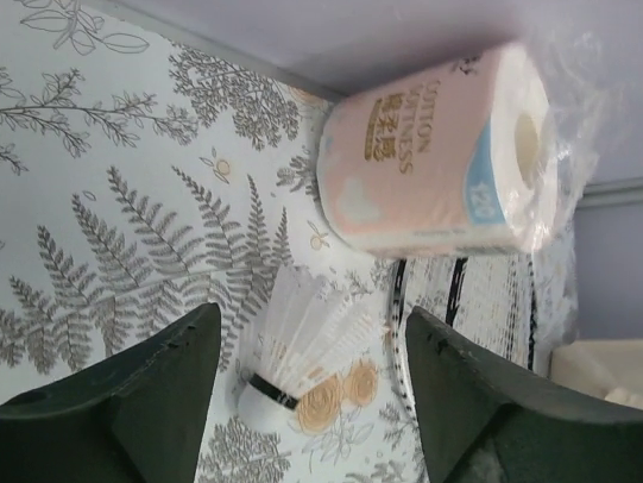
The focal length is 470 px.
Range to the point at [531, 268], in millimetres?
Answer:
496 mm
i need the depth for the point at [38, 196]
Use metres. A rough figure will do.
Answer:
0.17 m
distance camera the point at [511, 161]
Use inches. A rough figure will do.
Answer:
9 in
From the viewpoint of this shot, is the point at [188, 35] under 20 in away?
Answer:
Yep
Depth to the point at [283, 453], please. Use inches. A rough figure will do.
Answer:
10 in
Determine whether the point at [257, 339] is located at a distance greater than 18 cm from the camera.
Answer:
Yep
